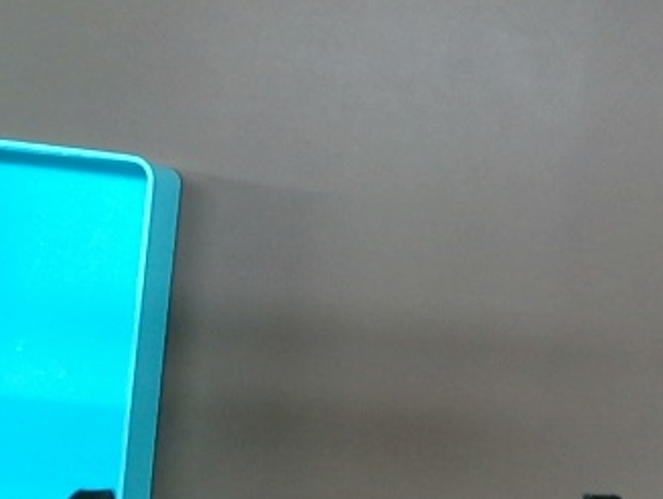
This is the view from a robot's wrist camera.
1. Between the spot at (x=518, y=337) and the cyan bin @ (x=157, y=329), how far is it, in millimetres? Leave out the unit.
274
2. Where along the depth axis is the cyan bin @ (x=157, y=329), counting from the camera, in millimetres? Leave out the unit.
597
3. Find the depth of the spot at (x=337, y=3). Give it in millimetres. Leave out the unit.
595
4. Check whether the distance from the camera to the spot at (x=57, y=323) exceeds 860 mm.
No.
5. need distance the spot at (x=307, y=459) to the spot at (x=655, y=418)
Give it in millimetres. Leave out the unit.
278
